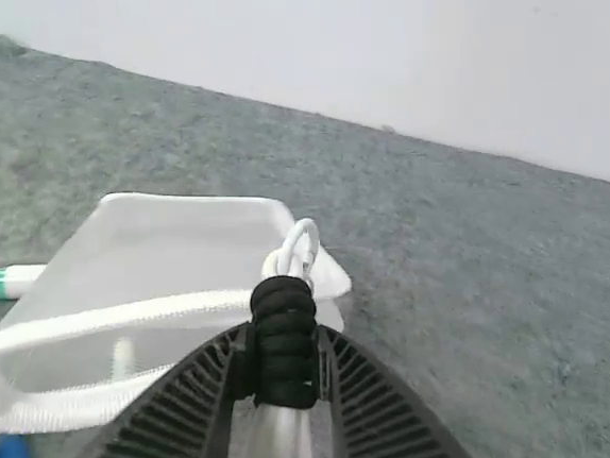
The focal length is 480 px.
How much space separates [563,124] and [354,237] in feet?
0.894

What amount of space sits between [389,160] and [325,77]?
0.402ft

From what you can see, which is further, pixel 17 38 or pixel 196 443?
pixel 17 38

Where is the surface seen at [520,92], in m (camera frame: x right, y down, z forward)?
(0.215, -0.136, 0.479)

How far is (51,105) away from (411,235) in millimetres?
366

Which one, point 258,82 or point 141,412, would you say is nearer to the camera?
point 141,412

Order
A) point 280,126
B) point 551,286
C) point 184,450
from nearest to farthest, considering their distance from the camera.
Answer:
1. point 184,450
2. point 551,286
3. point 280,126

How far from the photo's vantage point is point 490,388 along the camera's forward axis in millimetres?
300

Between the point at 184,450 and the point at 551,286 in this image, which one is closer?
the point at 184,450

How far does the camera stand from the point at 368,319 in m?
0.332

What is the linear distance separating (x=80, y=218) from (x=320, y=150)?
8.60 inches

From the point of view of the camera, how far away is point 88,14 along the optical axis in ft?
1.707

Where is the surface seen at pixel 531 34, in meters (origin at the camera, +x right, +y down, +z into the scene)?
(0.211, -0.181, 0.448)

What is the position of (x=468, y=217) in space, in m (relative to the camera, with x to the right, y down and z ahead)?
(0.141, -0.010, 0.413)

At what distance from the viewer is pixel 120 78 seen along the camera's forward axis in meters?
0.521

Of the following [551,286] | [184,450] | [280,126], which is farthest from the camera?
[280,126]

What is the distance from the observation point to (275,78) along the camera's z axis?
1.723ft

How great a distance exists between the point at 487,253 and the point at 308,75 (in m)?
0.266

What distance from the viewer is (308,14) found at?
1.533ft

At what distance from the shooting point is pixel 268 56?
0.510 meters

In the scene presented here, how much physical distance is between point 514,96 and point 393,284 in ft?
0.850

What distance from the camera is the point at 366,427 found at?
0.089 metres

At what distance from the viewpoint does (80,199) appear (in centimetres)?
38.6
